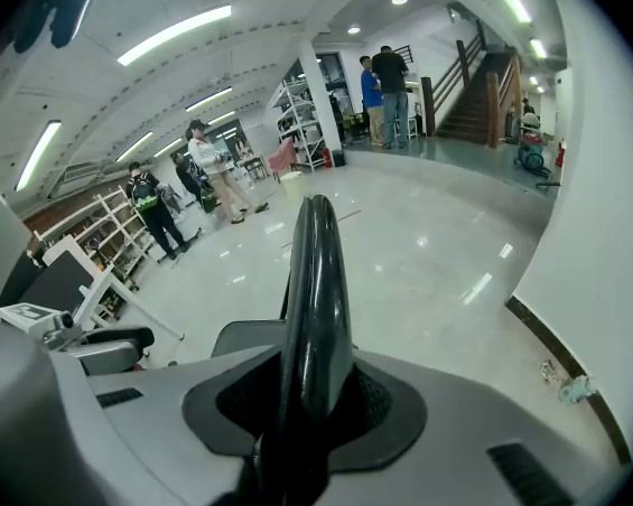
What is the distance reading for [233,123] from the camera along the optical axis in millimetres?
4296

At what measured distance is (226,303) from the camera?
3.990 ft

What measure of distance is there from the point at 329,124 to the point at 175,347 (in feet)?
13.96

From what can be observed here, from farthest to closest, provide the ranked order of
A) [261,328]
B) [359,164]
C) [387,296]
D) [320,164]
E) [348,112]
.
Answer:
[348,112] > [320,164] > [359,164] > [387,296] > [261,328]

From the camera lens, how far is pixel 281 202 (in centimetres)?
263.1

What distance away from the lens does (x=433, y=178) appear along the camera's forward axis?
1.80 m

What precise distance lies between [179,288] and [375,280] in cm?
203.4

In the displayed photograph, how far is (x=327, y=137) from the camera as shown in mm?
3256

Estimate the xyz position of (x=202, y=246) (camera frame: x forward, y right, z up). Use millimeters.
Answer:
(2277, -1730, 113)

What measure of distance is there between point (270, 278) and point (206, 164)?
1940 millimetres

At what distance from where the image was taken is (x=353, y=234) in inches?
57.66

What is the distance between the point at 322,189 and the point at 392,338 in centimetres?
229.4

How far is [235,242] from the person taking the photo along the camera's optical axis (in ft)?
6.58

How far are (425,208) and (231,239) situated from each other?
229.3 centimetres

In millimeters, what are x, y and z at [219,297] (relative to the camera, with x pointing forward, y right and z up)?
(1303, -838, -376)

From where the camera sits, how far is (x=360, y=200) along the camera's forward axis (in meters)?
1.93

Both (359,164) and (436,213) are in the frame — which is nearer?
(436,213)

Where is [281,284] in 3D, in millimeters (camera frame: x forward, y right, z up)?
(1223, -256, -236)

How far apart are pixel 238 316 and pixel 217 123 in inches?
234.18

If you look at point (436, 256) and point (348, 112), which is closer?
point (436, 256)

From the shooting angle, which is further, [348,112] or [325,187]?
[348,112]

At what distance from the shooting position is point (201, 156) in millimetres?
1891

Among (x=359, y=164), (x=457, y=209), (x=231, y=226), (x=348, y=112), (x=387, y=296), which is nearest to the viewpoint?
(x=387, y=296)
